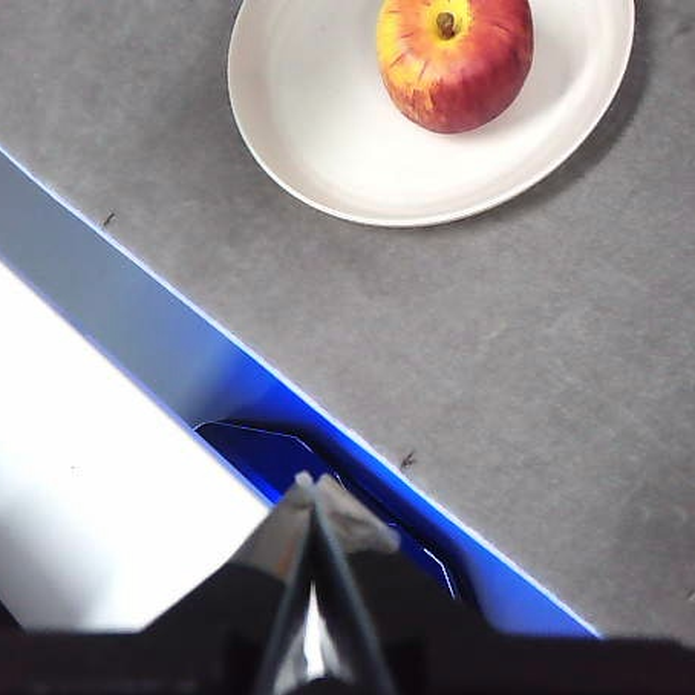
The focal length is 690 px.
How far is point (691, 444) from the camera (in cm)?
29.3
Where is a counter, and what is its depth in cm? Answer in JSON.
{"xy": [548, 383], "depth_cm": 31.4}
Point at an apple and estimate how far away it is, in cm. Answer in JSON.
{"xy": [456, 58], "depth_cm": 29.8}
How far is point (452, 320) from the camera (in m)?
0.332
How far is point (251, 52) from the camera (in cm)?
38.8
